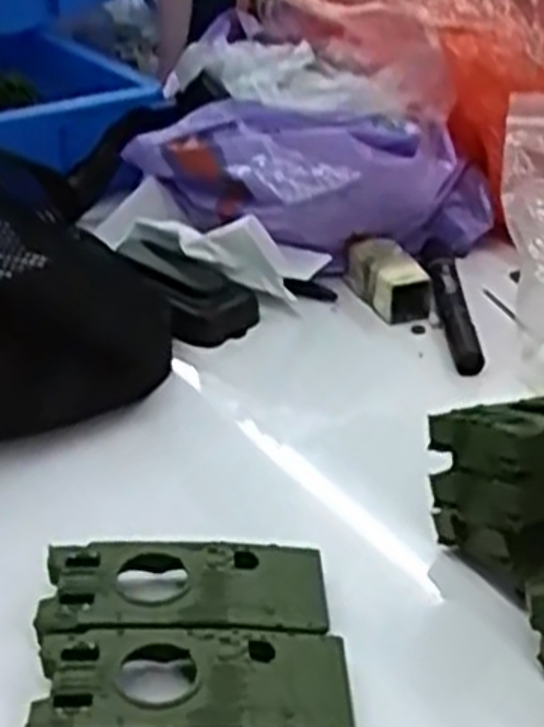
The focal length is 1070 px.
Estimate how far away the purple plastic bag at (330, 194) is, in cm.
64.3
